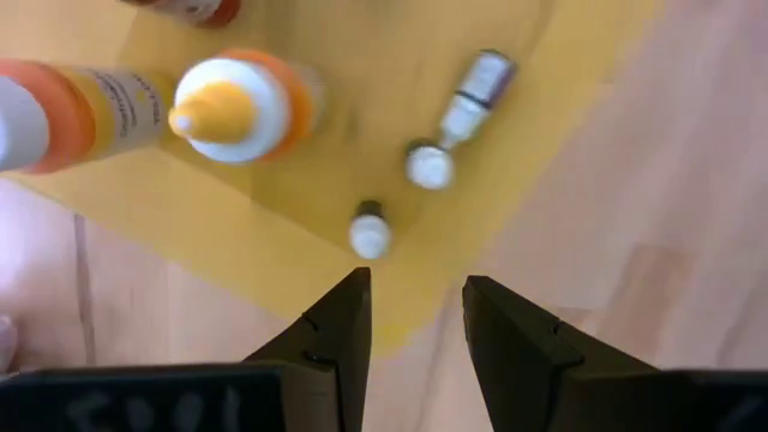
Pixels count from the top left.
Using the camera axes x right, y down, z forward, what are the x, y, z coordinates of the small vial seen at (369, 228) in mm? (-8, 4, 175)
